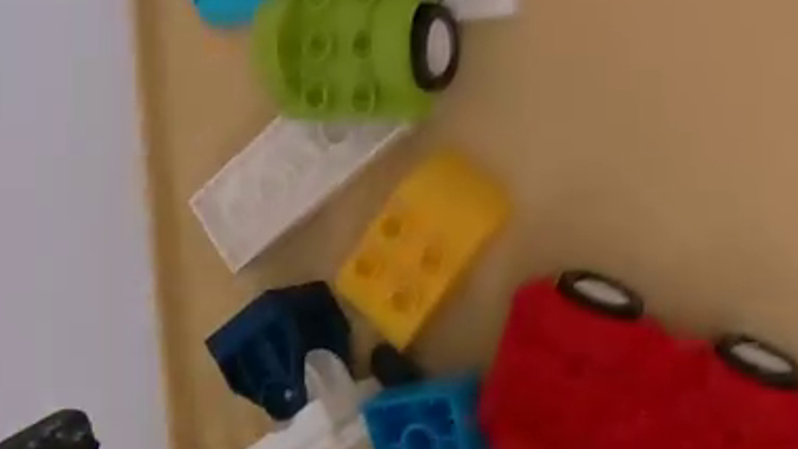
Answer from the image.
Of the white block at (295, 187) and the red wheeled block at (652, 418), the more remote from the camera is the white block.
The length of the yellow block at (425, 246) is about 0.061 meters.
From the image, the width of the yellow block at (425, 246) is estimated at 0.034 meters.
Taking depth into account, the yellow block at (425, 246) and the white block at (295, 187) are 0.055 meters apart.
